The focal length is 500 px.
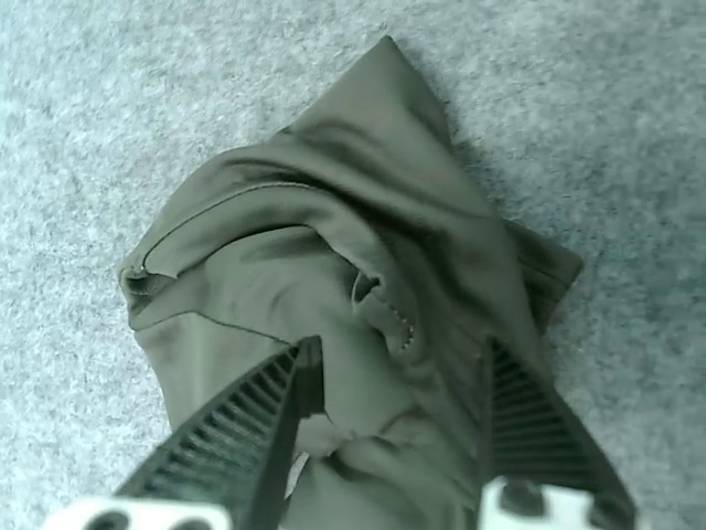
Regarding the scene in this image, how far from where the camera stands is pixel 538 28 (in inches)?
7.96

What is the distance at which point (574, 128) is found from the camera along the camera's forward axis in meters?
0.199

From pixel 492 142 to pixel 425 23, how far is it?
0.194 ft

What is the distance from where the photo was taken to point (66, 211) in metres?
0.255

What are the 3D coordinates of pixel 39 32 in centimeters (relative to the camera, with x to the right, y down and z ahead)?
(-16.2, -12.2, 25.8)

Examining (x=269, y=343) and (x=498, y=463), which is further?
(x=269, y=343)

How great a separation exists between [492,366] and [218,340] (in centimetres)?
11.2

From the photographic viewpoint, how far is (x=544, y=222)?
20.2 cm

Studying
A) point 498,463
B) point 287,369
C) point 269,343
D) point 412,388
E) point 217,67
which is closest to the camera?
point 498,463

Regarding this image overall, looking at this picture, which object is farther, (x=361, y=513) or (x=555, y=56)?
(x=555, y=56)

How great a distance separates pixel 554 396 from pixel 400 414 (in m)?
0.055

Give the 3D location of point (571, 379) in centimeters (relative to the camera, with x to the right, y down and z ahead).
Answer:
(8.8, 4.5, 19.9)

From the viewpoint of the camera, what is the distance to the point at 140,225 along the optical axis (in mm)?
245

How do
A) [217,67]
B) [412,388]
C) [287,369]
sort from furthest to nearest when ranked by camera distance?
[217,67] → [412,388] → [287,369]

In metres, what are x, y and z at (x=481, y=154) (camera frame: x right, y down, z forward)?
(0.054, -0.047, 0.207)

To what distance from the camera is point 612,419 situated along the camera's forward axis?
19.5 centimetres

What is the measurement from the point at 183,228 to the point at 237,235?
0.022m

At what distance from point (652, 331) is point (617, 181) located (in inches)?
2.34

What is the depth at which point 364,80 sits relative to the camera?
0.194m

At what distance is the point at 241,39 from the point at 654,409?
0.236 meters

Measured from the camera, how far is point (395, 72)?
19.2 cm

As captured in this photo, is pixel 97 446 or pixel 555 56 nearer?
pixel 555 56

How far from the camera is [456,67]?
0.687 feet
